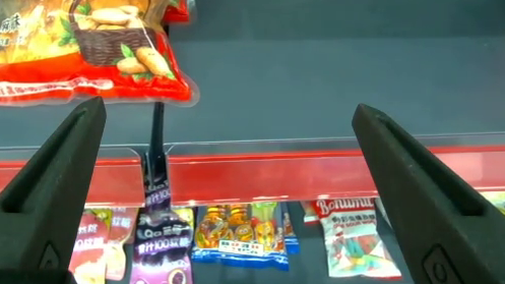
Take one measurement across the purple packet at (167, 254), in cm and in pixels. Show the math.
Actual size ~ 10.2 cm
Endpoints: (133, 254), (188, 254)
Size in pixels = 188 - 133 = 55 px
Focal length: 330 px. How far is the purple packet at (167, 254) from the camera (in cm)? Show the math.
Distance = focal length * actual size / size in pixels = 330 * 10.2 / 55 = 61.2 cm
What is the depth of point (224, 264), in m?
0.565
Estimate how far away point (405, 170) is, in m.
0.092
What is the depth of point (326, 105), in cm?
27.3
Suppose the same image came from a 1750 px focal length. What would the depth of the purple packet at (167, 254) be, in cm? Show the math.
Distance = focal length * actual size / size in pixels = 1750 * 10.2 / 55 = 324.5 cm
